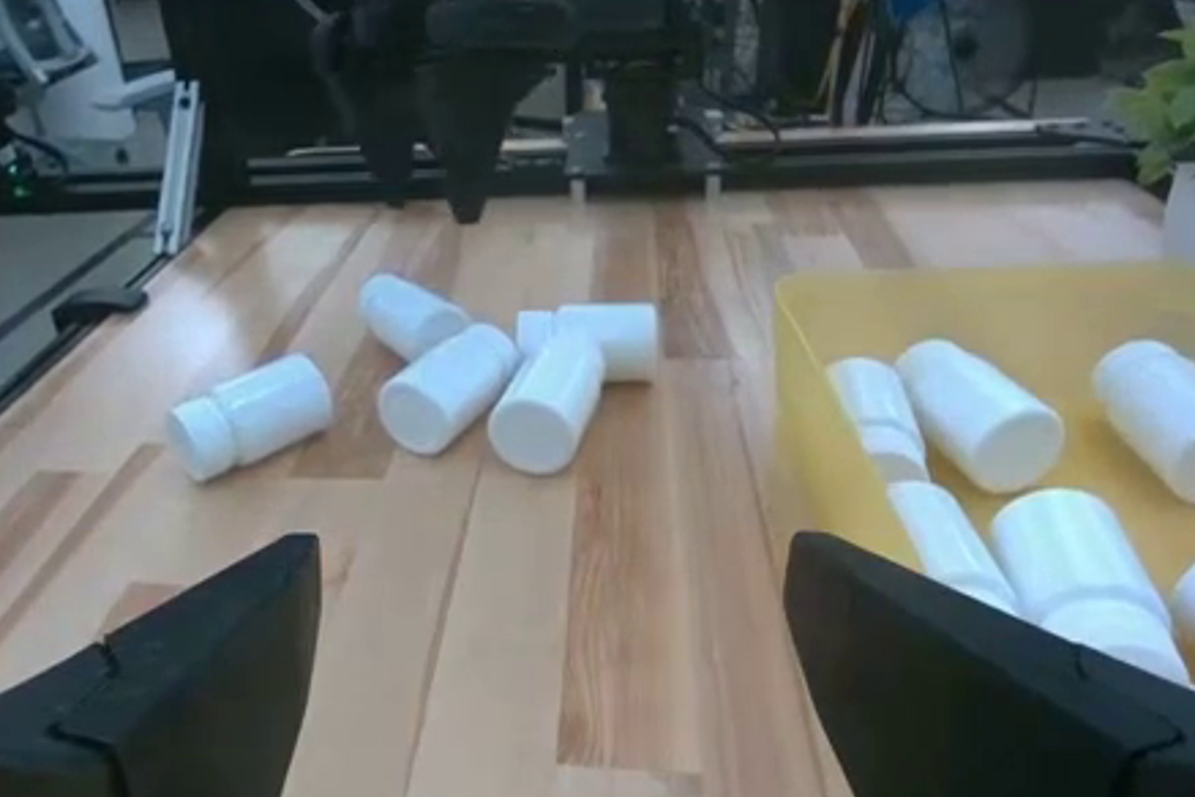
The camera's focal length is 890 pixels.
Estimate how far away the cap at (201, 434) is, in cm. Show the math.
Actual span ~ 3.4 cm
Endpoints: (191, 403), (215, 475)
Apparent span = sqrt((215 - 191)**2 + (475 - 403)**2) = 76 px
Depth = focal length * actual span / apparent span = 890 * 3.4 / 76 = 39.8 cm
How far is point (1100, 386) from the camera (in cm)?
38.1
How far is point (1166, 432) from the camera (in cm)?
34.1
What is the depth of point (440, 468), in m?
0.41
